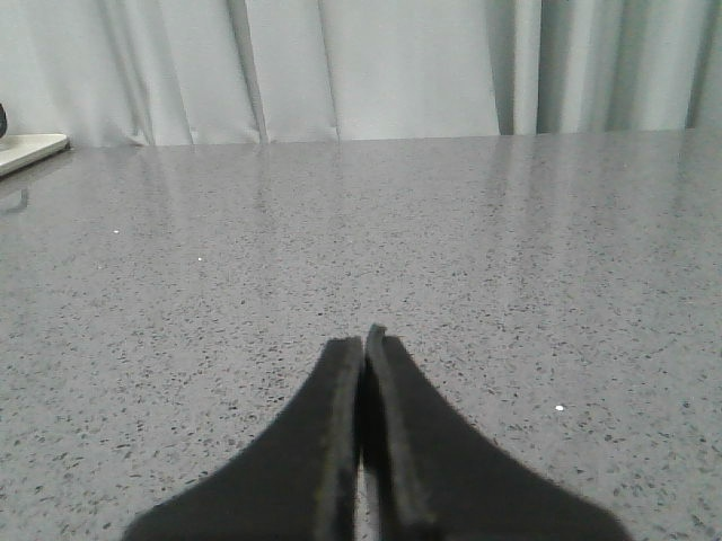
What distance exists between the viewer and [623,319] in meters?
0.285

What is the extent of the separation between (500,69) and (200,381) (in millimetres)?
544

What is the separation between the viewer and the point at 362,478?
20.6cm

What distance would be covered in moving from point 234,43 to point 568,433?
572 millimetres

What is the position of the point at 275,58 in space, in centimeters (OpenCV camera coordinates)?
(-9.9, -21.6, 64.0)

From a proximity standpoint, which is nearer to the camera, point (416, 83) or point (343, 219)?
point (343, 219)

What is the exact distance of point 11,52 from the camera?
2.205ft

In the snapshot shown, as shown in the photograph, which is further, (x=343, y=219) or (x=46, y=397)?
(x=343, y=219)

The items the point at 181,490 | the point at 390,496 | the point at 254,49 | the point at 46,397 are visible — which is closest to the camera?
the point at 390,496

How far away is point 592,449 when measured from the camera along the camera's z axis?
0.207 meters

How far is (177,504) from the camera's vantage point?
61 millimetres

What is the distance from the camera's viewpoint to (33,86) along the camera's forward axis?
0.687 metres

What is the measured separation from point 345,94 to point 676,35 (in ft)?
1.239

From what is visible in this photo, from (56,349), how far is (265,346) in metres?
0.108

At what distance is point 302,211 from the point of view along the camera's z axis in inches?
18.04

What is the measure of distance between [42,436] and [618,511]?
0.219m

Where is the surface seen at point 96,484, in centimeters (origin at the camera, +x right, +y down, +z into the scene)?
(-9.7, 8.7, 20.3)

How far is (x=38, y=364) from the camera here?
0.274 meters

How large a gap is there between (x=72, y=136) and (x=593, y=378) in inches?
27.13

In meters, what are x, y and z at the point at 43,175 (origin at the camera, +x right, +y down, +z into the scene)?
(-0.343, -0.076, 0.601)

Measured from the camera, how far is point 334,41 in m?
0.654

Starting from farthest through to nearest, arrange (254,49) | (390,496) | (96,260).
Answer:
(254,49) > (96,260) > (390,496)
